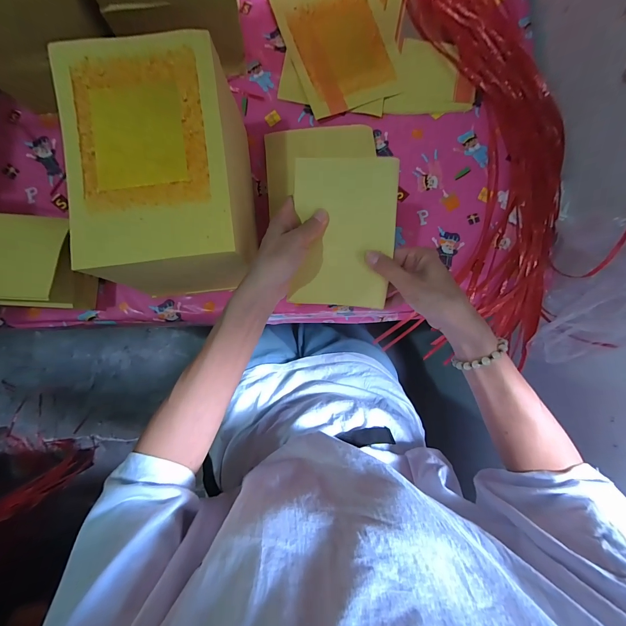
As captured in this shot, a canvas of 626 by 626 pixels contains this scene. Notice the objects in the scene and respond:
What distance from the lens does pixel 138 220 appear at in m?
0.295

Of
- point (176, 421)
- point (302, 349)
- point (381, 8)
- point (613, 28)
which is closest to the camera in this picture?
point (176, 421)

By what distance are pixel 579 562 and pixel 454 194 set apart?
42.4 cm

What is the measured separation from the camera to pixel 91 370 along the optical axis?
1.125 m

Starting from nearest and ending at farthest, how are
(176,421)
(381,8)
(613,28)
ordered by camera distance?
1. (176,421)
2. (613,28)
3. (381,8)

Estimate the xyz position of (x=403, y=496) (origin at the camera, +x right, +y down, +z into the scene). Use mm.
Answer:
(72, 147, 242)

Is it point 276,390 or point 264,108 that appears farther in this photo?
point 276,390

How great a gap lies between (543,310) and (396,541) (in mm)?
377

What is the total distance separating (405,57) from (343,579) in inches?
24.71

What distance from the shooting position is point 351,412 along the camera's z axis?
46.1 cm

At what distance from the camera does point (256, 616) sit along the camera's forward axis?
0.554 ft

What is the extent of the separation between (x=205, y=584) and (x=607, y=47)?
68.9 centimetres

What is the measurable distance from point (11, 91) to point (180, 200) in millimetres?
366

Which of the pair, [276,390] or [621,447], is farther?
[276,390]

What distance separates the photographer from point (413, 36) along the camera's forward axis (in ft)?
1.522

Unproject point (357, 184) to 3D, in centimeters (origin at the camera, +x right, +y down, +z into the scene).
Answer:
(4.9, -14.0, 33.0)

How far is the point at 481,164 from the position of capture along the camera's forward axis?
0.452 m

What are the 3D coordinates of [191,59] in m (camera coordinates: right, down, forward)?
(-0.122, -0.256, 0.305)

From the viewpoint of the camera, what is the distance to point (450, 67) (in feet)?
1.507

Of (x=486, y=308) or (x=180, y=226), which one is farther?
(x=486, y=308)

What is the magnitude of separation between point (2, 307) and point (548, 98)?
82.4 cm

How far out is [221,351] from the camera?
298mm

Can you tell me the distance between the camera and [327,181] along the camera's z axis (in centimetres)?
33.1
